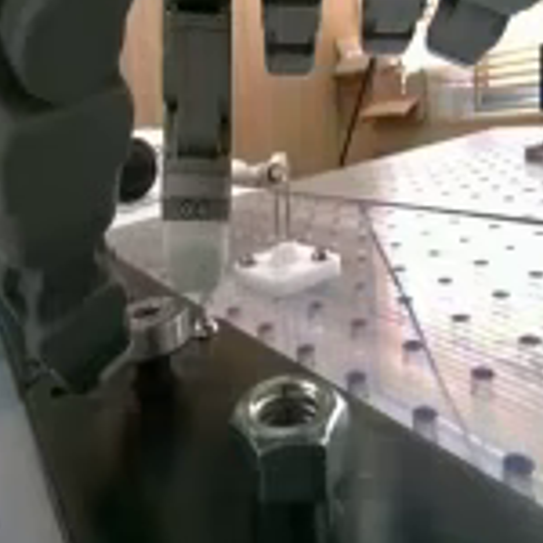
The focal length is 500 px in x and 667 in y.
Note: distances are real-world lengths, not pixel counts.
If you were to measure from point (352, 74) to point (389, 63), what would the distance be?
243mm

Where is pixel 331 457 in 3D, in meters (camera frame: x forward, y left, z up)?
(0.082, -0.010, -0.023)

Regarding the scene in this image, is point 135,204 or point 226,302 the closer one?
point 226,302

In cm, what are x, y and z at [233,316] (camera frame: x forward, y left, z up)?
(20.5, 1.6, -1.4)

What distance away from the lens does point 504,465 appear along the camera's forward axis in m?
0.11

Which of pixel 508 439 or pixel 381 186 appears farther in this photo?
pixel 381 186

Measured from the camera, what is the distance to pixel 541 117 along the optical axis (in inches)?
94.58

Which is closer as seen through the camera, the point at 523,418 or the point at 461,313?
the point at 523,418

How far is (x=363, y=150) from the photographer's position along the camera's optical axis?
3359 millimetres

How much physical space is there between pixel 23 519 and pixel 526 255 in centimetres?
20.8

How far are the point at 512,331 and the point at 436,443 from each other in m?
0.06

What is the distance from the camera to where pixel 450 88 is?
9.249 feet

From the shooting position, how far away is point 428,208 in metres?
0.33

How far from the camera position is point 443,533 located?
3.45 inches

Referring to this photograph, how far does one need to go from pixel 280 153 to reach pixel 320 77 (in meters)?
0.69

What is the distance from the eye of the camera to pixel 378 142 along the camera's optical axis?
3.24 m

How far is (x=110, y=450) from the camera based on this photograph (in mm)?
122

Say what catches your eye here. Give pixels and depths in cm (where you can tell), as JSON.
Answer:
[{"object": "silver ring-shaped bearing", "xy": [164, 323]}, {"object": "hex nut", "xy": [291, 439], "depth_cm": 8.1}]
